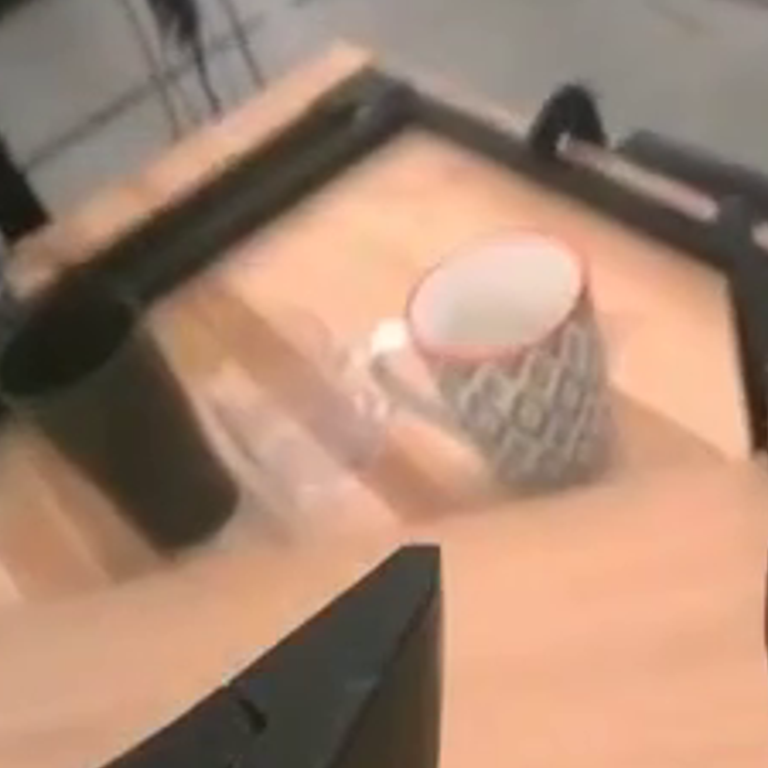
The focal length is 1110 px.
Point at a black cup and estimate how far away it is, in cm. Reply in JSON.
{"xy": [90, 384], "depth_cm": 50.5}
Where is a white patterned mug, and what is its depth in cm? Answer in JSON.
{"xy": [500, 329], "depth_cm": 49.5}
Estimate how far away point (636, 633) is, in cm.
43.3
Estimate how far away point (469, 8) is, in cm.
294.2
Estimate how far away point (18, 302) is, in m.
0.77
